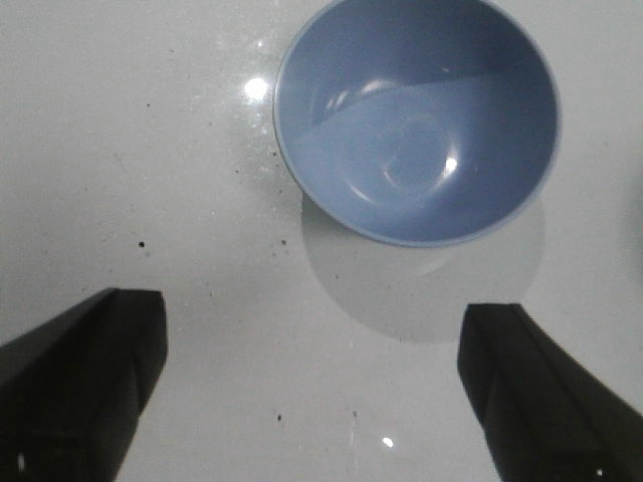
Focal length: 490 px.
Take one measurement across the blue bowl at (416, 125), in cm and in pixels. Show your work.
True size ≈ 13.1 cm
Opposite edges: (275, 123), (557, 123)
Size in the image = 557 − 275 = 282 px
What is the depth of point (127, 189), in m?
0.28
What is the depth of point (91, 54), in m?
0.31
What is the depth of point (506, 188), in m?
0.24
